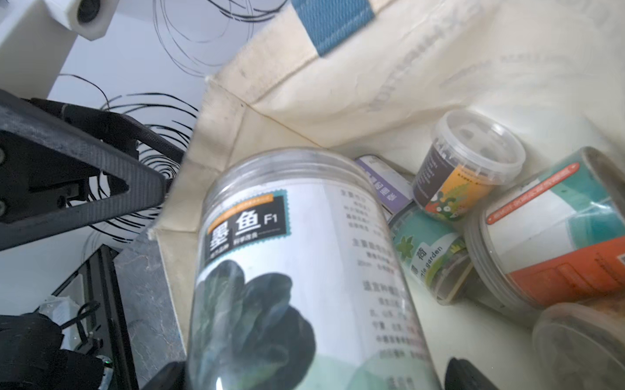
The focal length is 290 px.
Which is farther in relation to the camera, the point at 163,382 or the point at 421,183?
the point at 421,183

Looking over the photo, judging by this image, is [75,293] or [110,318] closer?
[110,318]

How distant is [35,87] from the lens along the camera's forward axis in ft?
0.572

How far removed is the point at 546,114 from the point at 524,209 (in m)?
0.065

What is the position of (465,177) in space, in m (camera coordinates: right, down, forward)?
(0.114, -0.012, 0.217)

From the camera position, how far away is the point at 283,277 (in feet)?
0.263

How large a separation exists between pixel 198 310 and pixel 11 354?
15.01 inches

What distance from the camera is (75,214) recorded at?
0.456 feet

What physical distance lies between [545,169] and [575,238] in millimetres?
46

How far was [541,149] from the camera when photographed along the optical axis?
0.707 ft

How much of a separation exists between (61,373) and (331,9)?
1.522 ft

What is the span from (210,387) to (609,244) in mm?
217

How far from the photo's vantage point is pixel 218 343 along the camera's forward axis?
0.077 metres

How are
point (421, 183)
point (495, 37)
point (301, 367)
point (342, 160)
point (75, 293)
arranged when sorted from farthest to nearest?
point (75, 293) > point (421, 183) > point (495, 37) > point (342, 160) > point (301, 367)

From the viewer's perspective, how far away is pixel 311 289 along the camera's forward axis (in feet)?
0.254

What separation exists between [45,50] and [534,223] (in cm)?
30.9

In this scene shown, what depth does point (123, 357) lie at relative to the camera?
1.362 feet

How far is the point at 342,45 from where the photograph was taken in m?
0.176

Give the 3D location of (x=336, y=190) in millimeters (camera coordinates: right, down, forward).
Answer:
(8, -1, 103)

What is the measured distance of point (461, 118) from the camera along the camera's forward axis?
242mm

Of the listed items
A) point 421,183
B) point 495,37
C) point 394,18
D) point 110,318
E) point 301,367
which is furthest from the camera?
point 110,318

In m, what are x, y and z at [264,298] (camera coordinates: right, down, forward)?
(-0.013, 0.026, 0.078)

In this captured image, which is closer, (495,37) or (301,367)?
(301,367)
